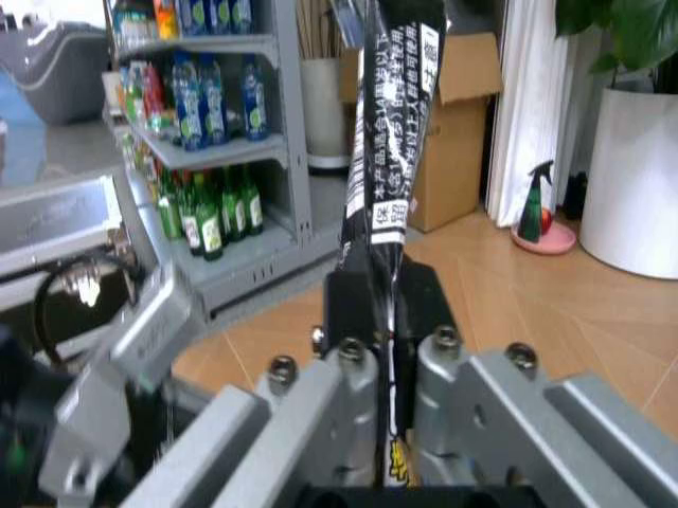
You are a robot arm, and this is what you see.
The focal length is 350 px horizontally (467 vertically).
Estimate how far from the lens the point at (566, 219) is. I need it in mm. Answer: 1406 millimetres
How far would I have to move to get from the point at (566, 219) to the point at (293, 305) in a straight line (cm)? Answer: 116.5 centimetres
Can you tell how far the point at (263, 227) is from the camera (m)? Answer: 1.244 metres
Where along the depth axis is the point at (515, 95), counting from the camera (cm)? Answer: 125.9 centimetres
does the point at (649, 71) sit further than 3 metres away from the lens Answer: No
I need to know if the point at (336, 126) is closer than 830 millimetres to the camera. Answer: No
